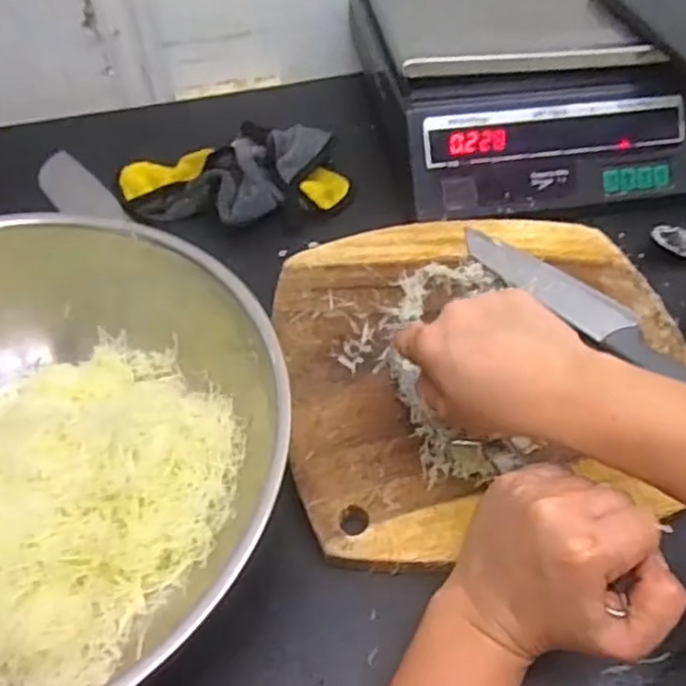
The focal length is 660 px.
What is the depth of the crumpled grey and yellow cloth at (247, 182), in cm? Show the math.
Opposite edges: (117, 186), (331, 145)
Physical span ~ 19.5 cm
Span in the image = sqrt((331 - 117)**2 + (186 - 145)**2) = 218 px
Distance from the camera = focal length * physical span / span in the image = 660 * 19.5 / 218 = 59.0 cm
